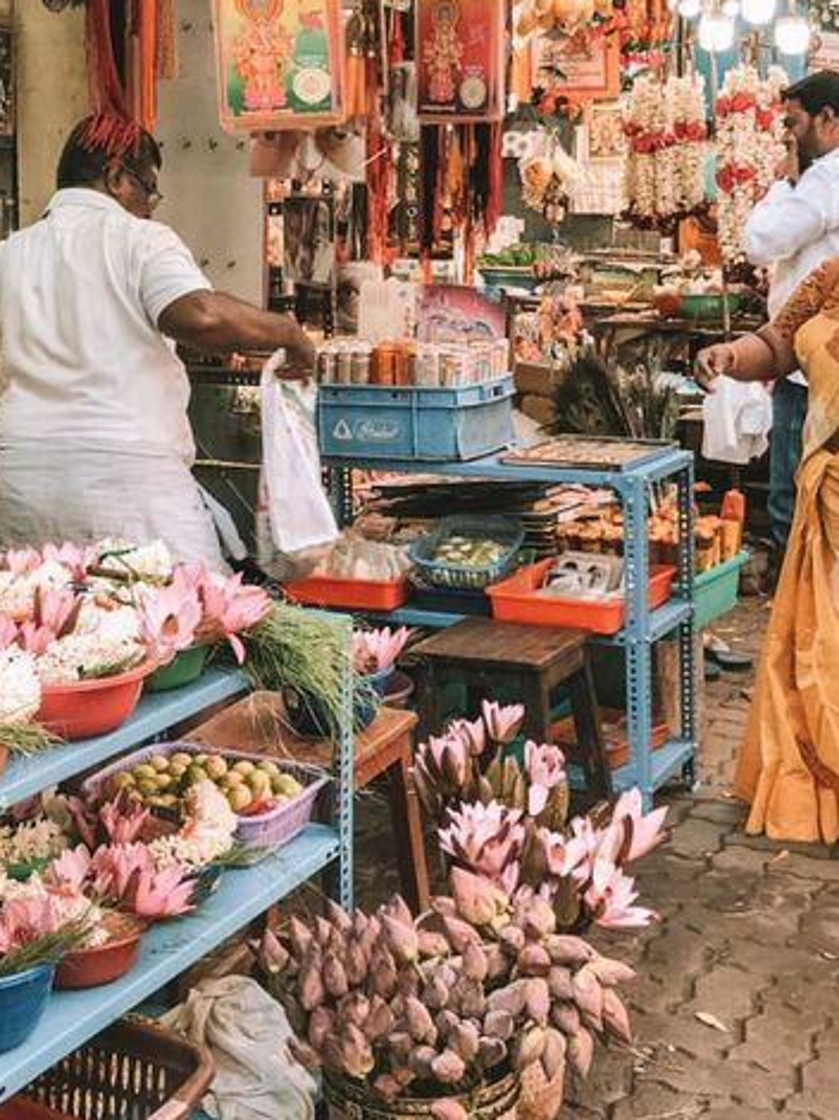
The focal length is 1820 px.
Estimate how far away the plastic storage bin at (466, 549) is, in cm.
569.5
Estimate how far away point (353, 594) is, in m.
5.684
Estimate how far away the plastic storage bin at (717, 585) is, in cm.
647.5
